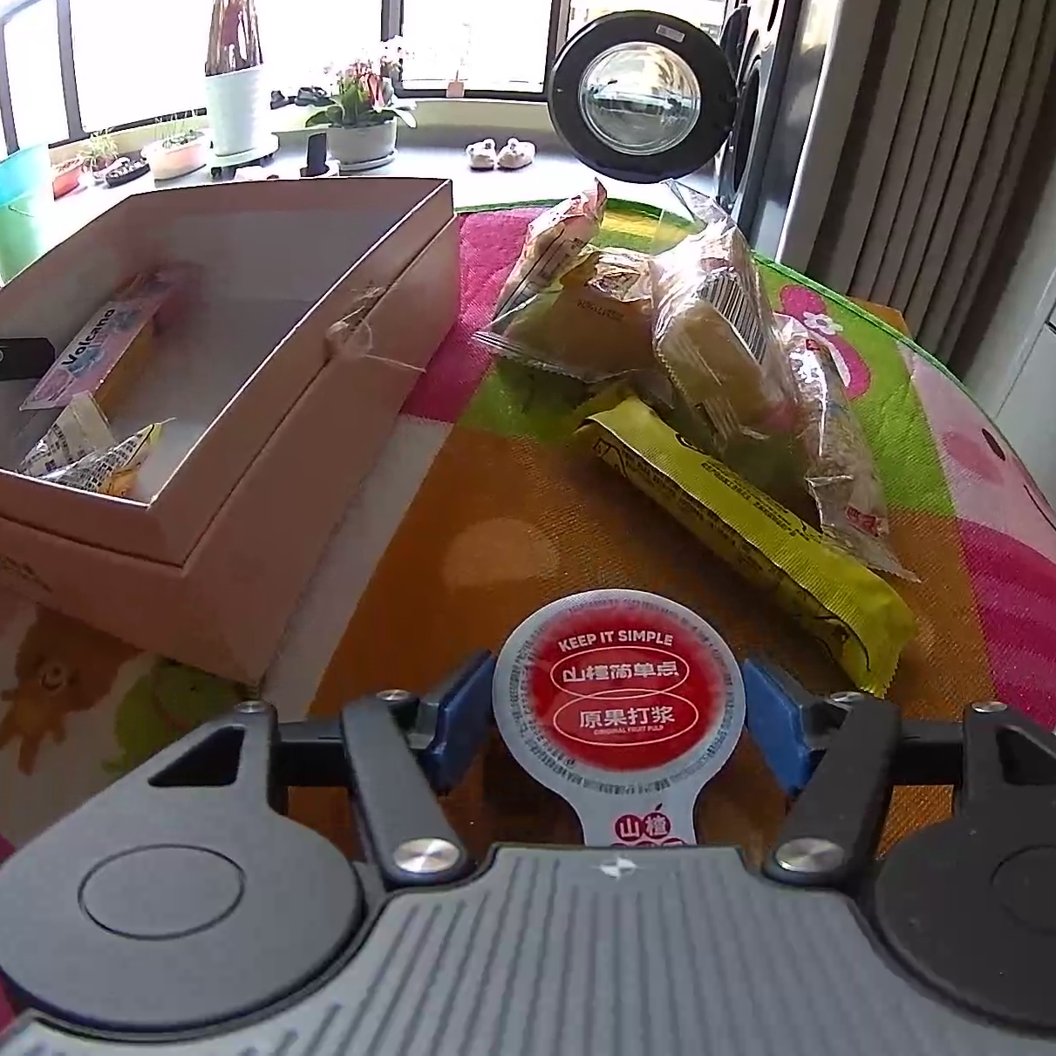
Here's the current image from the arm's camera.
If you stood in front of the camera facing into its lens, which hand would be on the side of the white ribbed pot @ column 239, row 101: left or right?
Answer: right
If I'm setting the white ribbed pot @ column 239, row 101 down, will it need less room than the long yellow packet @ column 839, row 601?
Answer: no
